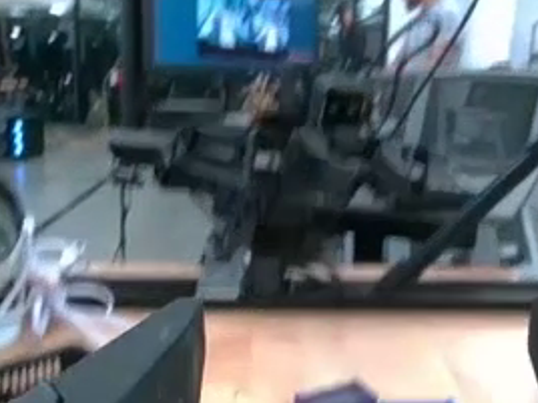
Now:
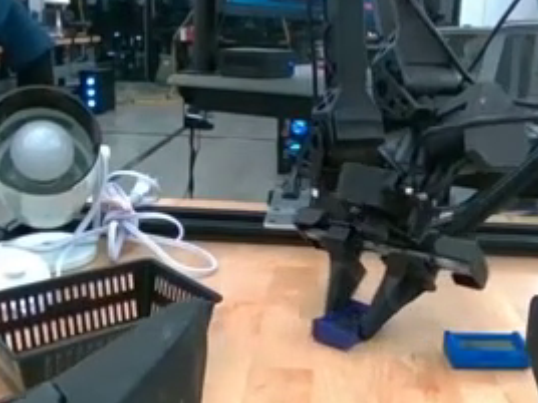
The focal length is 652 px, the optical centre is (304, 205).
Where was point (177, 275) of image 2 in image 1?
hidden
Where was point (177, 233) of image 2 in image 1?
[107, 304]
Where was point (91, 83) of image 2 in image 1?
[18, 129]
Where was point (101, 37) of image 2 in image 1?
[28, 79]
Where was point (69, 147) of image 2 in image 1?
out of view
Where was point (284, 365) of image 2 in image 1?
out of view
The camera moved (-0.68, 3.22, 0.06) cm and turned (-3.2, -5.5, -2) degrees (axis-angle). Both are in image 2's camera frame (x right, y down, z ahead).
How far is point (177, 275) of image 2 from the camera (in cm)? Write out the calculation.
Match in image 1: hidden, so can't triangulate
Depth ≈ 53.4 cm
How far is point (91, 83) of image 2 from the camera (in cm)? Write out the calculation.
Match in image 1: (18, 129)
Lens distortion: small
With the camera's turn undone = (18, 129) rotated by (3.2, 5.5, 2) degrees = (91, 87)
Shift in y = 87 - 83 = 4 px, too small to triangulate
Depth ≈ 503.5 cm
